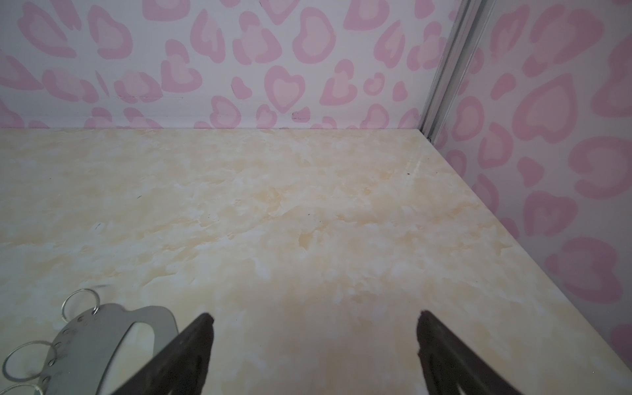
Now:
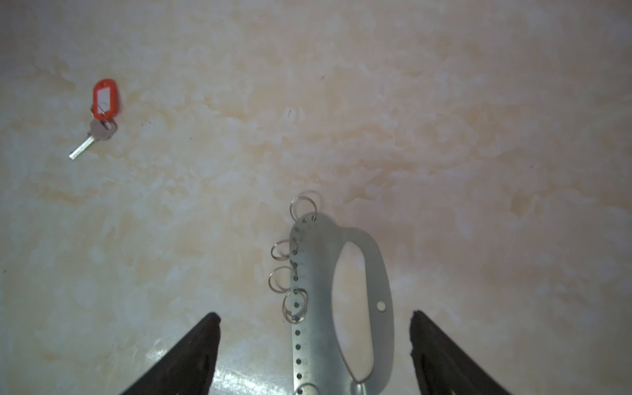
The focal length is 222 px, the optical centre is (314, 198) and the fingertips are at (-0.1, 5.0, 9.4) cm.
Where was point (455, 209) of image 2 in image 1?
[254, 258]
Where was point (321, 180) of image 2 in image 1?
[117, 272]
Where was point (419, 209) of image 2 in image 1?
[221, 268]
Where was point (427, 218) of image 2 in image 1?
[229, 273]
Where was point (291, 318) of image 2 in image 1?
out of view
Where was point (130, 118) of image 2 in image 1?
out of view
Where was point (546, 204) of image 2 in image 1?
[325, 234]
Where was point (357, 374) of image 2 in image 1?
out of view
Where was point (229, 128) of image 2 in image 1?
[17, 254]
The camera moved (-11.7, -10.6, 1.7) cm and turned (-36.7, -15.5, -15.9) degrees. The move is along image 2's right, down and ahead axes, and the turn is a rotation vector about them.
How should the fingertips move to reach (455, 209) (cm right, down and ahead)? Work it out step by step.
Same point in image 1: (254, 258)
Lens distortion: small
With the camera's turn undone = (254, 258) rotated by (36.7, 15.5, 15.9) degrees = (322, 101)
Shift in x = 322 - 455 = -133 px
Pixels from centre = 322 - 314 = 8 px
Depth = (focal length * move right - pixels from centre * move ahead) / shift = (222 * (-11.7) - 8 * 1.7) / (-133) = (-2597.4 - 13.6) / (-133) = -2611 / (-133) = 19.6 cm
Right of the camera = (x - centre x) * depth / focal length = (455 - 314) * 19.6 / 222 = 12.4 cm
Down from the camera = (y - centre y) * depth / focal length = (209 - 198) * 19.6 / 222 = 1.0 cm
From the fingertips = (right, down, depth) - fingertips = (12.4, 1.0, 19.6) - (-0.1, 5.0, 9.4) = (12.5, -4.0, 10.2) cm
If I closed now, would that point be between the fingertips? no
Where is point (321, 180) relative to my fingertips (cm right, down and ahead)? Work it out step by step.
Same point in image 1: (117, 272)
Lens distortion: small
With the camera's turn undone = (117, 272) rotated by (36.7, 15.5, 15.9) degrees = (205, 81)
Shift in x = 205 - 321 = -116 px
Pixels from centre = 205 - 314 = -109 px
Depth = (focal length * move right - pixels from centre * move ahead) / shift = (222 * (-11.7) - (-109) * 1.7) / (-116) = (-2597.4 - (-185.3)) / (-116) = -2412.1 / (-116) = 20.8 cm
Right of the camera = (x - centre x) * depth / focal length = (321 - 314) * 20.8 / 222 = 0.7 cm
Down from the camera = (y - centre y) * depth / focal length = (180 - 198) * 20.8 / 222 = -1.7 cm
From the fingertips = (right, down, depth) - fingertips = (0.7, -1.7, 20.8) - (-0.1, 5.0, 9.4) = (0.8, -6.7, 11.4) cm
If I closed now, would that point be between the fingertips? no
